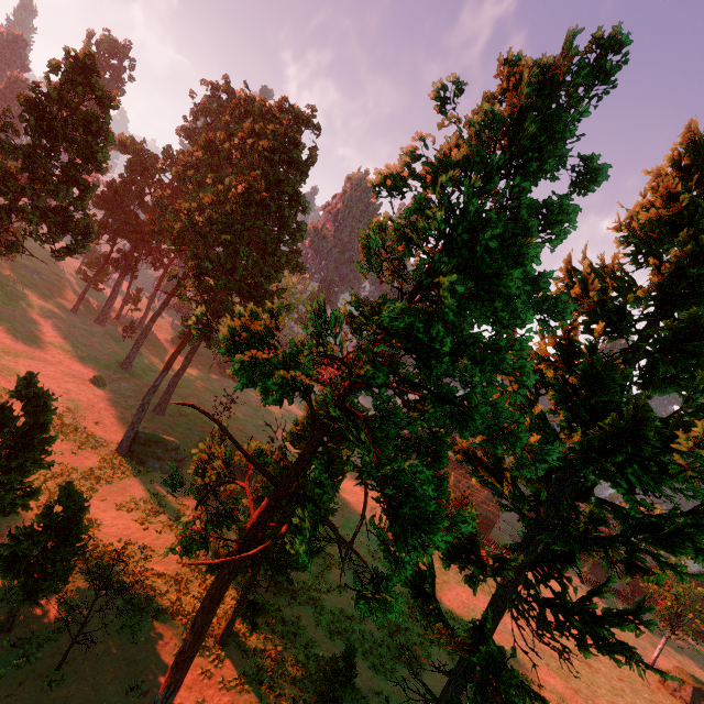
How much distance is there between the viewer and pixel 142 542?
858 inches

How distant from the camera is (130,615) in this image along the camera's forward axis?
1678 cm

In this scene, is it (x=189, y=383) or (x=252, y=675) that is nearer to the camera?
(x=252, y=675)

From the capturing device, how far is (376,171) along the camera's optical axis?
8625 millimetres

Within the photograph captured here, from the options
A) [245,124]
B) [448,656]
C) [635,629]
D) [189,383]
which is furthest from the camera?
[189,383]

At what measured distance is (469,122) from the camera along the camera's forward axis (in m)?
7.91

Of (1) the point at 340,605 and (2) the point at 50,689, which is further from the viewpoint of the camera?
(1) the point at 340,605

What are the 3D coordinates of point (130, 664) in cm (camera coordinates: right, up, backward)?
(-931, -1315, -1479)

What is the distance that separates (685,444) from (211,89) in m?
69.8

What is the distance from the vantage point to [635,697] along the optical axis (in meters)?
30.3

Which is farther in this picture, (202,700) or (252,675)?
(252,675)

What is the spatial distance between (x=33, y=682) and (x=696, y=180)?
3131 centimetres

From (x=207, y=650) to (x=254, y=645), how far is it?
280cm

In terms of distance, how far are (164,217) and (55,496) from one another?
29.3 metres

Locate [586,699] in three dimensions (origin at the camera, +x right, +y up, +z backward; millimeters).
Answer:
(18483, -27314, -27703)

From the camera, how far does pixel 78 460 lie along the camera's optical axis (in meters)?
26.3

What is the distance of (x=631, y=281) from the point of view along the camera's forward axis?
48.5 feet

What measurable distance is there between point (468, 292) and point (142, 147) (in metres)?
59.5

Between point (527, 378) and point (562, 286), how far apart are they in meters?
10.6

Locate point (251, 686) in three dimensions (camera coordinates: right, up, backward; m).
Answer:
(-4.77, -15.88, -16.69)

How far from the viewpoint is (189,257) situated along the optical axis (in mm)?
38312

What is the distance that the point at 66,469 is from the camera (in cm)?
2473

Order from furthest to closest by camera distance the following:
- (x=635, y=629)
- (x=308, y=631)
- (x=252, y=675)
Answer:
1. (x=308, y=631)
2. (x=252, y=675)
3. (x=635, y=629)
